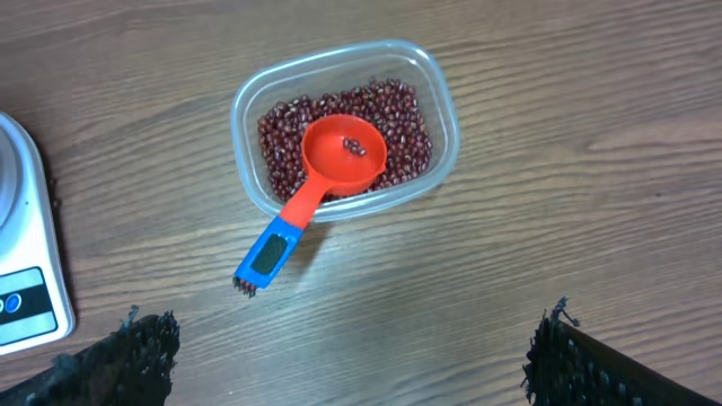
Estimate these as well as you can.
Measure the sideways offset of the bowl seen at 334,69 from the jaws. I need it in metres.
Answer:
Left: 0.02 metres.
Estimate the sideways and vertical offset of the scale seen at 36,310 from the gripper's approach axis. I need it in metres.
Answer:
Left: 0.26 metres, down: 0.13 metres.
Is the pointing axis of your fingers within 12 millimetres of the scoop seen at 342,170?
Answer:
No.
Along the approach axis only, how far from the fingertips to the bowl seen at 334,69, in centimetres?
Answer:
About 22 centimetres.
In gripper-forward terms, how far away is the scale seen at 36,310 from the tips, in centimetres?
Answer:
About 16 centimetres.
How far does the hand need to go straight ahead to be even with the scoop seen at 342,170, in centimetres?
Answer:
About 19 centimetres.
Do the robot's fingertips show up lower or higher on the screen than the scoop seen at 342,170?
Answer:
Lower.
